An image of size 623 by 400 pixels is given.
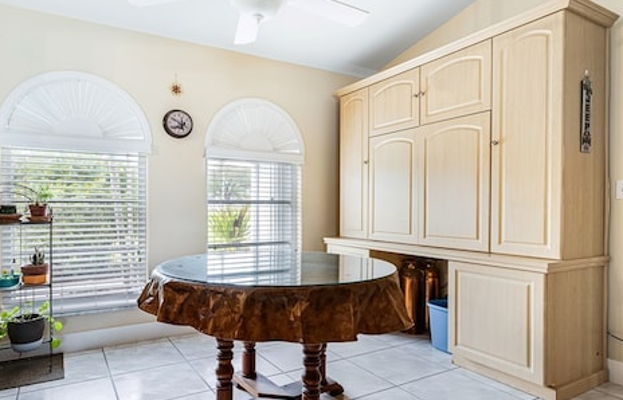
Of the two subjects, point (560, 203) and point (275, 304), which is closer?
point (275, 304)

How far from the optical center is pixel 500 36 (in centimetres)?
288

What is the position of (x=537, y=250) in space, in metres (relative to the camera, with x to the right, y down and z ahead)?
(1.40, 0.32, 2.62)

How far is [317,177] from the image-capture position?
14.2 feet

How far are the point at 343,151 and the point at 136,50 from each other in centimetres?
213

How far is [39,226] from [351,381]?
101 inches

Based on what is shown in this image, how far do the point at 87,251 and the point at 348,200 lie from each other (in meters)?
2.44

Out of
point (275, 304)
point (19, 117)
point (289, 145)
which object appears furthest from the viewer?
point (289, 145)

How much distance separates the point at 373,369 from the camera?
2.83 meters

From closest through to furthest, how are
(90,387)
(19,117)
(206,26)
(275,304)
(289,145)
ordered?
1. (275,304)
2. (90,387)
3. (19,117)
4. (206,26)
5. (289,145)

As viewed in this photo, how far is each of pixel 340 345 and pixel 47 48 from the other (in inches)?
127

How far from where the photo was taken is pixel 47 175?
115 inches

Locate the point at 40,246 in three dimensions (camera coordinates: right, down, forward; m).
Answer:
(-2.07, 0.35, 2.89)

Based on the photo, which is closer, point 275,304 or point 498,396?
point 275,304

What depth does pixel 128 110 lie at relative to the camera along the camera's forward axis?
3230mm

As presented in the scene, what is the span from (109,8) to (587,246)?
373 centimetres

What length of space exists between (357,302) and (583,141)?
6.48ft

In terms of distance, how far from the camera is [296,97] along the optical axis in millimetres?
4173

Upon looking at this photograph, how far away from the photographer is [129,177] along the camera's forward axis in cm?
324

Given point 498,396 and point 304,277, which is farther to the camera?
point 498,396

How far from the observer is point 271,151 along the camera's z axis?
4.00 meters

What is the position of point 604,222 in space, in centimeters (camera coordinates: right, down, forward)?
(193, 16, 284)

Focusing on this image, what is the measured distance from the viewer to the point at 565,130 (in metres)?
2.58
